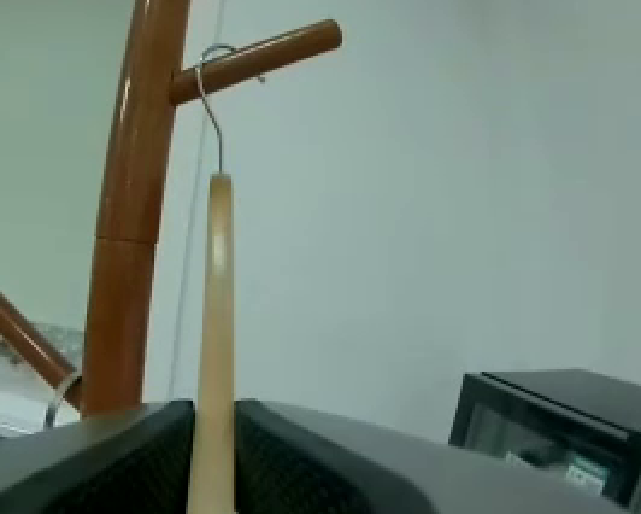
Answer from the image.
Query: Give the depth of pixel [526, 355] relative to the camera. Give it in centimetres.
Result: 107.9cm
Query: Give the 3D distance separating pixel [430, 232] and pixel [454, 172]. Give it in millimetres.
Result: 210mm
